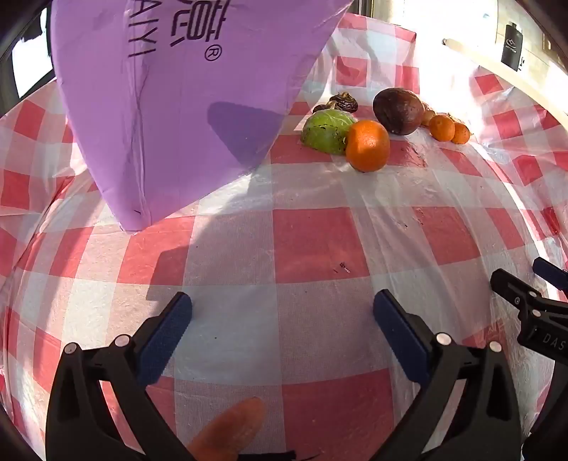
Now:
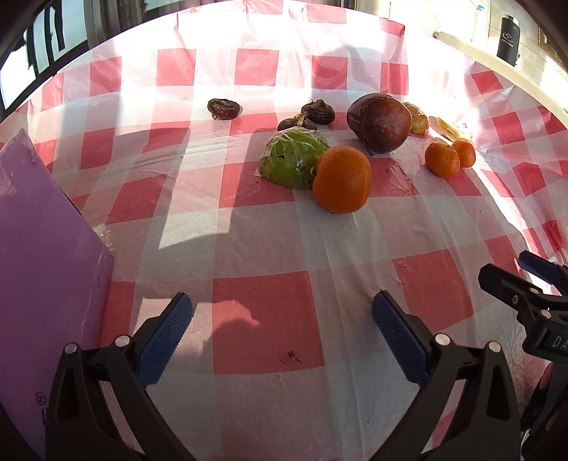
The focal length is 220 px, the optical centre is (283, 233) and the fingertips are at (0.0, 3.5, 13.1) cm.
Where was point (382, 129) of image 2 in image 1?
[400, 114]
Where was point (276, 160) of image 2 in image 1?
[318, 131]
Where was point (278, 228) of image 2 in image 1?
[322, 178]
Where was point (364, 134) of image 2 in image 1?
[384, 118]
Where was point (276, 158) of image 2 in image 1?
[318, 129]
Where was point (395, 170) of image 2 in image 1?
[408, 149]
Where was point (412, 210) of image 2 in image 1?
[424, 177]
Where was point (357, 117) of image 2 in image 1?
[379, 104]
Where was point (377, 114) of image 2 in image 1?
[395, 101]
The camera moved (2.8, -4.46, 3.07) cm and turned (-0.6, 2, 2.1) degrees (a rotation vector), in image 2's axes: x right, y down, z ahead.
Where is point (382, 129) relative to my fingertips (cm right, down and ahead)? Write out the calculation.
In image 1: (400, 114)
Lens distortion: too large to triangulate
Depth by eye ≈ 16.6 cm
Right of the camera ≈ 8.9 cm
Down from the camera ≈ -9.3 cm
Offset = (right, down, depth) − fingertips = (8.9, -9.3, 16.6) − (0.0, 3.5, 13.1) = (8.9, -12.8, 3.5) cm
Between the fingers? no
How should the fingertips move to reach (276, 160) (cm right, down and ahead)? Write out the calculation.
In image 1: (318, 131)
Lens distortion: too large to triangulate
Depth by eye ≈ 15.9 cm
Right of the camera ≈ -0.5 cm
Down from the camera ≈ -5.5 cm
Offset = (right, down, depth) − fingertips = (-0.5, -5.5, 15.9) − (0.0, 3.5, 13.1) = (-0.5, -9.0, 2.8) cm
Between the fingers? no
